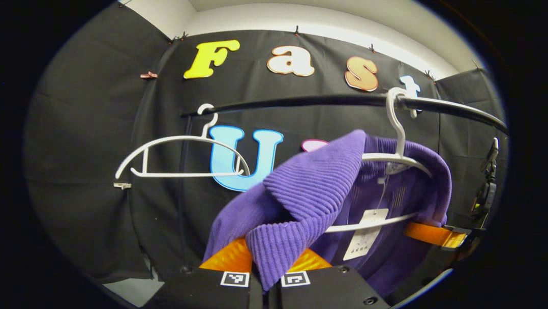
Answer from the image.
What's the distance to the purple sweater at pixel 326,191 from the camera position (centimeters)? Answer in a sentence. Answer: The purple sweater at pixel 326,191 has a depth from the camera of 9.2 centimeters.
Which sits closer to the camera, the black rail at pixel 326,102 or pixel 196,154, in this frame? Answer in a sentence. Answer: Comparing how far the black rail at pixel 326,102 and pixel 196,154 are from the camera, the nearer is the black rail at pixel 326,102.
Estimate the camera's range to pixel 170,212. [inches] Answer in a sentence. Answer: Pixel 170,212 appears at a camera distance of 26.8 inches.
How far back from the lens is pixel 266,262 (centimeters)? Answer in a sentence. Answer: Pixel 266,262 is at a depth of 6.9 centimeters.
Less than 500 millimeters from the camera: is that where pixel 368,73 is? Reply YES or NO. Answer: NO
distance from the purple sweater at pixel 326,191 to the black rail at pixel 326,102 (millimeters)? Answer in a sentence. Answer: The distance separating the purple sweater at pixel 326,191 and the black rail at pixel 326,102 is roughly 154 millimeters.
